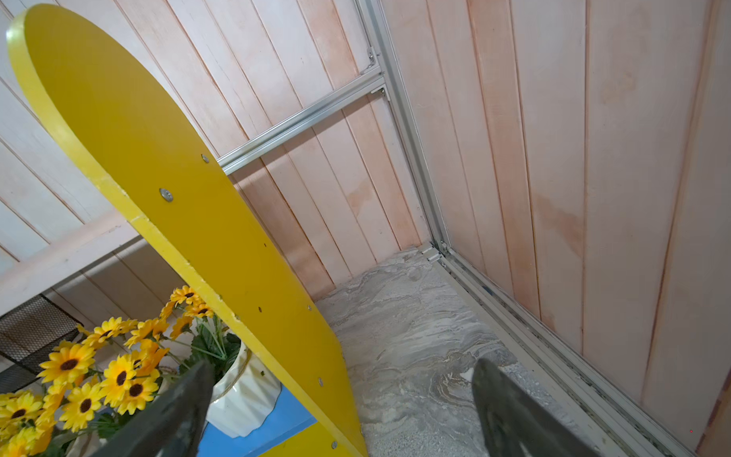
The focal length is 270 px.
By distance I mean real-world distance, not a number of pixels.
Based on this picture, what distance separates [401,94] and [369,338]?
0.447 m

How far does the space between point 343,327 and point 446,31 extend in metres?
0.516

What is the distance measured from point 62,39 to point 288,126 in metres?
0.332

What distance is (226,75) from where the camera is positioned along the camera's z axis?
443 mm

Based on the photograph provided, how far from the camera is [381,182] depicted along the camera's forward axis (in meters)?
0.604

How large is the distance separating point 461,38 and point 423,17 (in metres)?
0.079

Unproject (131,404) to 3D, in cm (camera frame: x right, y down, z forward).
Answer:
(-23.9, 16.8, 25.5)

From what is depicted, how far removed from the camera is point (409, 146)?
56.4cm

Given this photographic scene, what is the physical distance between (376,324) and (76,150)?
504 mm

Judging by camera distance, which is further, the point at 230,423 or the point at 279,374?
the point at 230,423

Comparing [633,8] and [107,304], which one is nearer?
[633,8]

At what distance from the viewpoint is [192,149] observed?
11.41 inches

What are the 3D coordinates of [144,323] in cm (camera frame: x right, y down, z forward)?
(-24.1, 9.7, 27.2)

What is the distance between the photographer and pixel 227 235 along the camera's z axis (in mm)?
276

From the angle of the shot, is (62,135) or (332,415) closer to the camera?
(62,135)

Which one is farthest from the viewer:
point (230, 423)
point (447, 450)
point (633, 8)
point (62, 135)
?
point (447, 450)

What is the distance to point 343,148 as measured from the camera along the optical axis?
0.549m

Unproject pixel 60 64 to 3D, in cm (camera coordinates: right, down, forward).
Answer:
(-19.9, -10.0, 15.6)

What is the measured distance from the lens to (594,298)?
0.337m

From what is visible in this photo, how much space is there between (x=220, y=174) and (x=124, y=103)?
0.140 metres

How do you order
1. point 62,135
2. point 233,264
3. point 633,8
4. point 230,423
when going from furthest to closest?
point 230,423 → point 233,264 → point 633,8 → point 62,135

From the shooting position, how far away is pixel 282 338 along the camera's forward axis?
11.48 inches

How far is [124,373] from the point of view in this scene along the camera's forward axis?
23.8 centimetres
